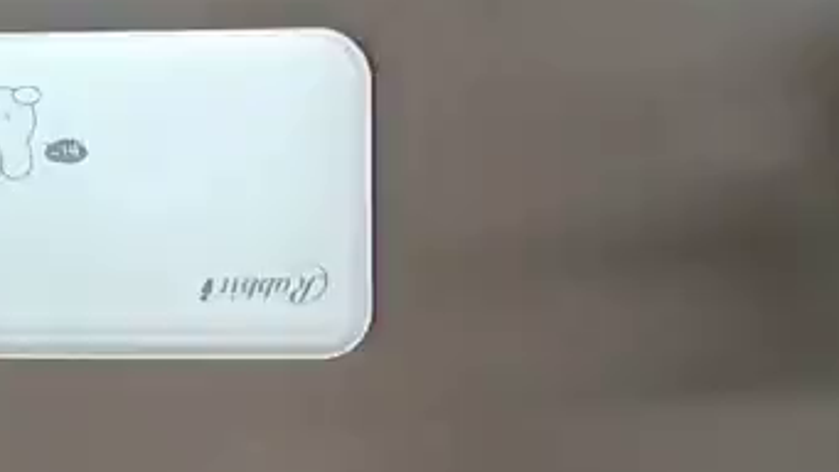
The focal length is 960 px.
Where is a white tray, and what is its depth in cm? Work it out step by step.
Position in the image: (131, 195)
Endpoints: (135, 33), (135, 355)
Size in the image = 355 − 33 = 322 px
True size ≈ 22.0 cm
Depth = focal length × true size ÷ size in the image = 960 × 22.0 ÷ 322 = 65.6 cm
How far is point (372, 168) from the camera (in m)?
0.634
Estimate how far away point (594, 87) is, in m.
0.621
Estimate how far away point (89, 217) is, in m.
0.645
